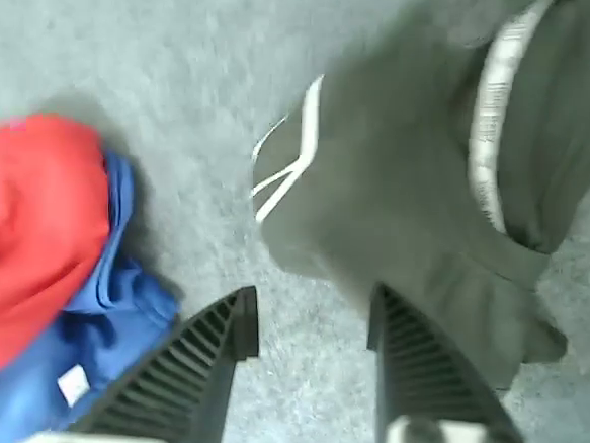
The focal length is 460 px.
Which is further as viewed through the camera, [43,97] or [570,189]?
[43,97]

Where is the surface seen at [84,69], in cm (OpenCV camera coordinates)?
(-13.2, -9.5, 28.5)

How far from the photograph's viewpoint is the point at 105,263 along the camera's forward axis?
9.66 inches

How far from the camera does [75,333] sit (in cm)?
25.1

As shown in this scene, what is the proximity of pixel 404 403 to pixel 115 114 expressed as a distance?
25.9cm

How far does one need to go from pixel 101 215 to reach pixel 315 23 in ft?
0.523

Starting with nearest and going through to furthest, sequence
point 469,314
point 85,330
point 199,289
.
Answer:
point 469,314, point 85,330, point 199,289

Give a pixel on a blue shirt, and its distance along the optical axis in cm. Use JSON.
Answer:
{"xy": [93, 352], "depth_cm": 25.3}

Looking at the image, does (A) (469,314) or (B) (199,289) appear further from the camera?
(B) (199,289)

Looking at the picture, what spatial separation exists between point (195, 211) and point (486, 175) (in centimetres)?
16.4

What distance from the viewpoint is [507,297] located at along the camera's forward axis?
0.719ft

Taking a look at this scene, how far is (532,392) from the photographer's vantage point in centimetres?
25.1

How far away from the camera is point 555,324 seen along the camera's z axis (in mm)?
247

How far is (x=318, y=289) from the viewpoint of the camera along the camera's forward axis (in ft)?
0.879

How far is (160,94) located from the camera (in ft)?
0.907

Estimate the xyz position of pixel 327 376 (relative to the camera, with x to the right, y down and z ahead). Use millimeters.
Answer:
(19, 91, 271)

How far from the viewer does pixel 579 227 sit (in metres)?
0.241

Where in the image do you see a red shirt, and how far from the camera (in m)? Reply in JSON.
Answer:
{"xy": [21, 231], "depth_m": 0.239}

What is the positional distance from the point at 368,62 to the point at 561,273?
0.489 feet
